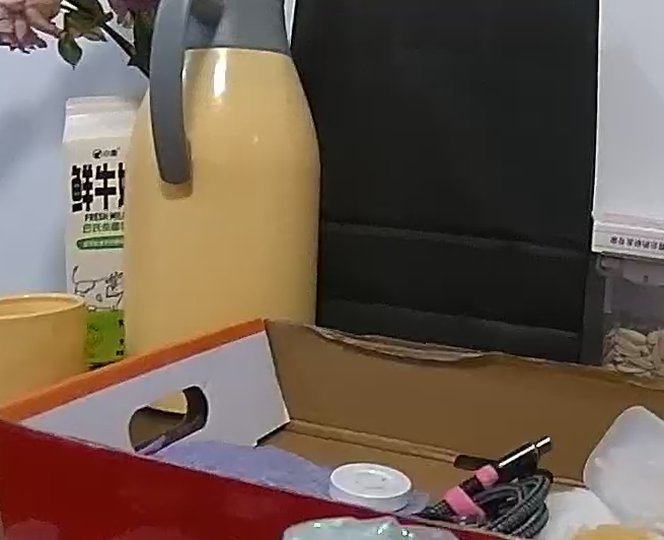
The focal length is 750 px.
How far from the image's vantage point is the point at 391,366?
1.449ft

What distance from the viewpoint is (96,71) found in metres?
0.810

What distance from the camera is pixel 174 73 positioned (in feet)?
1.441

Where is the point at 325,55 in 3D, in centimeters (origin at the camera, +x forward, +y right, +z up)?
(60.9, -0.5, 17.9)

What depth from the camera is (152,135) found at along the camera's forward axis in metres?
0.455

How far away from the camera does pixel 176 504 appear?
0.769 ft

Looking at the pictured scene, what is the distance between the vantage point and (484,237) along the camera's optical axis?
56.4cm

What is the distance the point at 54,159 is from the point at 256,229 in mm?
461

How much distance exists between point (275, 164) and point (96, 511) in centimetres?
28.8

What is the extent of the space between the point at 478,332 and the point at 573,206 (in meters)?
0.121

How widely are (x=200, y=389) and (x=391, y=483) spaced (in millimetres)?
117

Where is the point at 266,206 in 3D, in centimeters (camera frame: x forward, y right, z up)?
(49.0, -4.2, 4.2)

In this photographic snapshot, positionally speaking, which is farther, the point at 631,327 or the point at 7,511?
the point at 631,327

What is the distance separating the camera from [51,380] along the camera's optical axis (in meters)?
0.471

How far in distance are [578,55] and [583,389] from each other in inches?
10.22

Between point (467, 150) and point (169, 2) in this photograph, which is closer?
point (169, 2)

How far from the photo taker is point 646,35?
611 mm

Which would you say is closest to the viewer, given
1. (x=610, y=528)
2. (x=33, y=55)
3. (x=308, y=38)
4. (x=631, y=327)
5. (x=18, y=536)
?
(x=610, y=528)

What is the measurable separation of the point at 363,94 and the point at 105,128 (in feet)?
0.706

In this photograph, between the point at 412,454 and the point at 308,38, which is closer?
the point at 412,454

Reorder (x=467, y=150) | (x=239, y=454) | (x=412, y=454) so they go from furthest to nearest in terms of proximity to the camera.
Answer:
(x=467, y=150)
(x=412, y=454)
(x=239, y=454)

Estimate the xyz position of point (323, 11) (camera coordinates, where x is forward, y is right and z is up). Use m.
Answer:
(0.607, -0.007, 0.218)

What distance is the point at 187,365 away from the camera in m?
0.394
